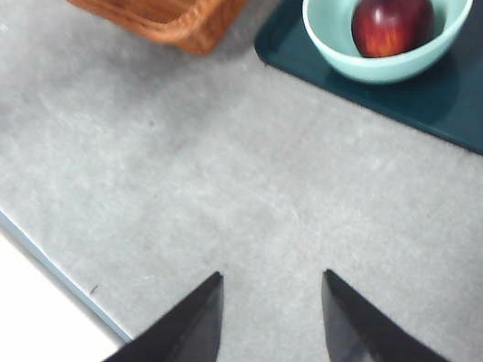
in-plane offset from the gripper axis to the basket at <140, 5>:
Left 14.5 cm; up 9.1 cm.
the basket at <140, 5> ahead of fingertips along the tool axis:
39.8 cm.
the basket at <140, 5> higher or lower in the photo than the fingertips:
Higher.
